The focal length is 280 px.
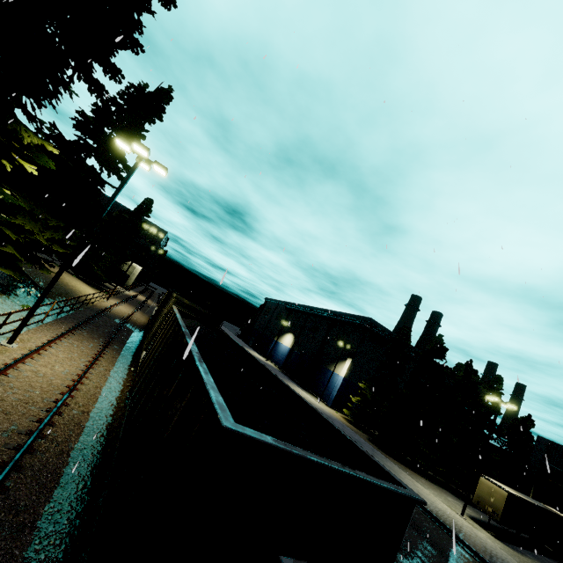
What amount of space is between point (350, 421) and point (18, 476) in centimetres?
4238

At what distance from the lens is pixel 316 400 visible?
1767 inches

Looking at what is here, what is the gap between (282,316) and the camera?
3056 inches

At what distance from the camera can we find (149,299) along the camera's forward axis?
59375 millimetres

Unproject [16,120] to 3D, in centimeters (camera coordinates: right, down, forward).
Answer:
(-946, -576, 1004)

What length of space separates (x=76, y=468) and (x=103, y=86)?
520 inches

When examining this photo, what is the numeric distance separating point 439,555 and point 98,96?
26.5m

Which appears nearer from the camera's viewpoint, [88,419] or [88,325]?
[88,419]

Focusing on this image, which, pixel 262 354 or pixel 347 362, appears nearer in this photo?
pixel 347 362

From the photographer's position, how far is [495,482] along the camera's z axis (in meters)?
23.9

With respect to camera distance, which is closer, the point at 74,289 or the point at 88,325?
the point at 88,325

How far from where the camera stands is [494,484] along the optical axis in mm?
23422

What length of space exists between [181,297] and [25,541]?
1117 cm

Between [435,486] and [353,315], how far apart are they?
26711 mm

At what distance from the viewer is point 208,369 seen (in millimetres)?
5551

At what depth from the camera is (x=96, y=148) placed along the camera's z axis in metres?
18.6

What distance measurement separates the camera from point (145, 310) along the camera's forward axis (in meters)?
42.6

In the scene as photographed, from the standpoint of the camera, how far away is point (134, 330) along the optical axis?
25859 millimetres

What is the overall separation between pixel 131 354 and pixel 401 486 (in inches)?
728

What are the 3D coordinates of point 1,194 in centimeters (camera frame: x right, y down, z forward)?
(-1064, -329, 1069)

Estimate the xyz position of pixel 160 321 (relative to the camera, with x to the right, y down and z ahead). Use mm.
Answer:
(-6523, 2158, 15180)

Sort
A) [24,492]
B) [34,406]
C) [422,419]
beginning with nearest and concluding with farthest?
[24,492] < [34,406] < [422,419]

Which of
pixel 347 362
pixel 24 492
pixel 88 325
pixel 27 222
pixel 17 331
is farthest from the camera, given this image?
pixel 347 362
